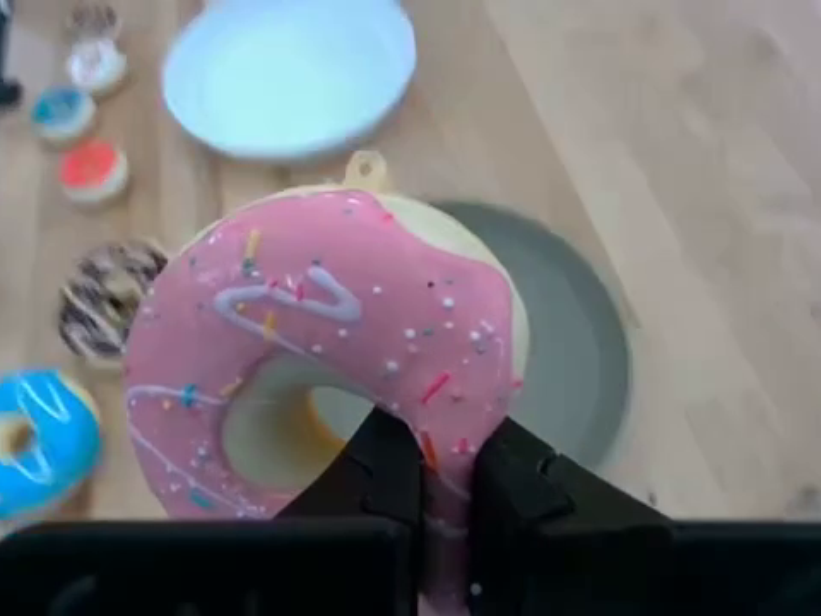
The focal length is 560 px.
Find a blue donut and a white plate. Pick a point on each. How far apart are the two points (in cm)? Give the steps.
Blue donut: at (2, 486), depth ≈ 28.4 cm
White plate: at (288, 69), depth ≈ 42.8 cm
Difference across the image ≈ 30.5 cm
Depth difference = 42.8 - 28.4 = 14.4 cm
Straight-line distance = √(difference across the image² + depth difference²) = √(30.5² + 14.4²) = 33.7 cm
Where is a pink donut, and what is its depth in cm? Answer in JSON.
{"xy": [310, 279], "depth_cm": 8.6}
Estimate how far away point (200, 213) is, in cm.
38.5
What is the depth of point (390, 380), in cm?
8.6
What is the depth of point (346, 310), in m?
0.085
